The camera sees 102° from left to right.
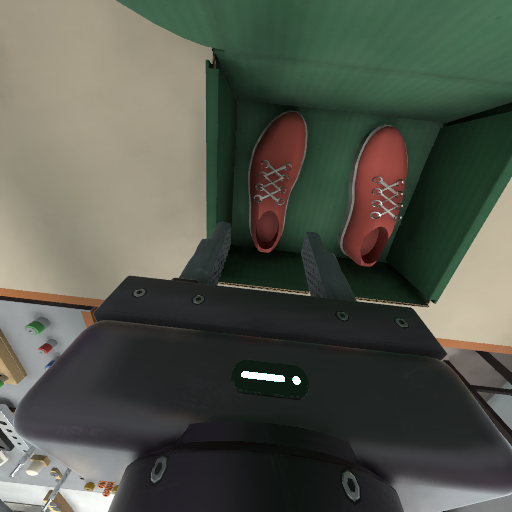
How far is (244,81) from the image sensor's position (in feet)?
0.546

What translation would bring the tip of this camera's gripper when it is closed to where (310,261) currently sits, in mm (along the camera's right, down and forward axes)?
(27, 18, -28)

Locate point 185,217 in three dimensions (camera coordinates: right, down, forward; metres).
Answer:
(-0.092, -0.050, 0.267)

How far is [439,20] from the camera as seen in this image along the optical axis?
90 mm

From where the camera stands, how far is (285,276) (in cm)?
22.5

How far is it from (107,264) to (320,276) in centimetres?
32.0

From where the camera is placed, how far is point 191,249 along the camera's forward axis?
286 mm

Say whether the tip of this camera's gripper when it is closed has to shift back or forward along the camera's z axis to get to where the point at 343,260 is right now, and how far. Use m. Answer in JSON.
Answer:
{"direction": "forward", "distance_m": 0.107}

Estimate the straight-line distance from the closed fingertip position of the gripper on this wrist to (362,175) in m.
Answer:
0.134

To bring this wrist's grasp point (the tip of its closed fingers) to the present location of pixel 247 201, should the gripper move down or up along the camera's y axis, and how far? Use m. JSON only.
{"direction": "up", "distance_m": 0.053}

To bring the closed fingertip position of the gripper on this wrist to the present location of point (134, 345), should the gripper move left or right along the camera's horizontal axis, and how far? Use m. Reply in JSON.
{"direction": "left", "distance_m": 0.041}

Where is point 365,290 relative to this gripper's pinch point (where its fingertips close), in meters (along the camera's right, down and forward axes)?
(0.108, 0.051, 0.054)

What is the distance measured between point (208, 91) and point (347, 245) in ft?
0.655

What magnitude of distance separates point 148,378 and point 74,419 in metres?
0.014

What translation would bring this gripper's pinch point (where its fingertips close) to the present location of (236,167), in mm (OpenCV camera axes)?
(-31, -88, 72)

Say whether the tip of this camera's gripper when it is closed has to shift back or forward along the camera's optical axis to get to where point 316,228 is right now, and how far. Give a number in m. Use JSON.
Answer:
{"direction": "forward", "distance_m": 0.098}

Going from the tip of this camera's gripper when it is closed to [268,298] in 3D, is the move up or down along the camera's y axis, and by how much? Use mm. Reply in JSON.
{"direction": "down", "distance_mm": 30}

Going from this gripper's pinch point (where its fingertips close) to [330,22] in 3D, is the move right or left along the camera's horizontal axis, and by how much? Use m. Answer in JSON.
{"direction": "right", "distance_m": 0.027}

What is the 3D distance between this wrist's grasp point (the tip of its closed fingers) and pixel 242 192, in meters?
0.107

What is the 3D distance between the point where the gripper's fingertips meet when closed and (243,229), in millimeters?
109
